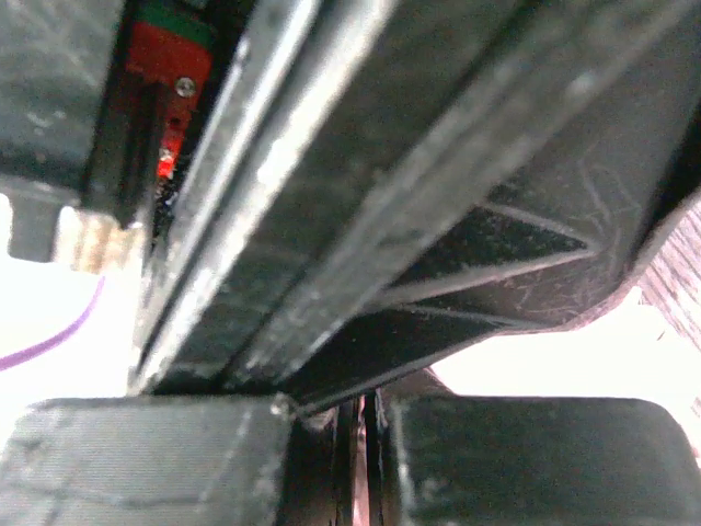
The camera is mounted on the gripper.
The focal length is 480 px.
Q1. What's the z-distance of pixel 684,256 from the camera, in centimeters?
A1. Approx. 13.3 centimeters.

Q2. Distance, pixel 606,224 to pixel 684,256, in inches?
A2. Approx. 3.8 inches.

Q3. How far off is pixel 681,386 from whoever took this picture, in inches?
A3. Approx. 5.0 inches.

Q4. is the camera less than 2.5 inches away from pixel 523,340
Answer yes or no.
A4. No.

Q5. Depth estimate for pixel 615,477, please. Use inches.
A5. Approx. 1.2 inches.

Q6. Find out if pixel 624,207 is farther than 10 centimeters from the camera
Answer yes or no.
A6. No.

